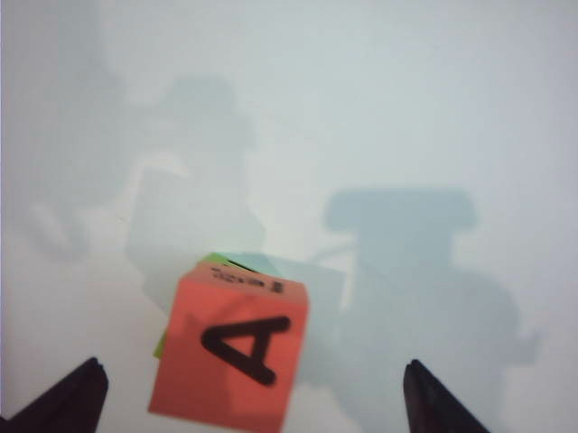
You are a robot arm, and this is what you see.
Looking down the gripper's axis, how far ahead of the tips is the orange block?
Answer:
4.1 centimetres
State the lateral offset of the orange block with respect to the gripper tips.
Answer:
Left by 1.3 centimetres
